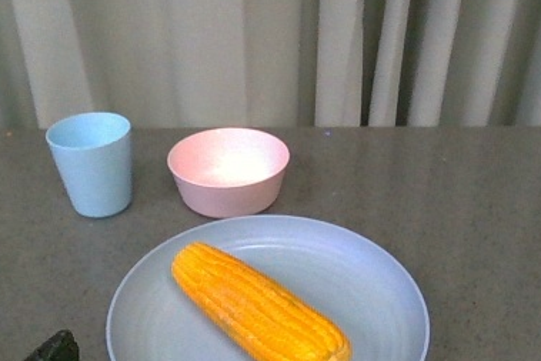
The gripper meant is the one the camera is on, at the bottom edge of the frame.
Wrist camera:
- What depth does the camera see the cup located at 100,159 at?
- 50.5 cm
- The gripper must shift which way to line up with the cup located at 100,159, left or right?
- left
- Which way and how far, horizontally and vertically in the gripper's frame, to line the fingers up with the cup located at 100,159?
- left 15.5 cm, down 13.9 cm
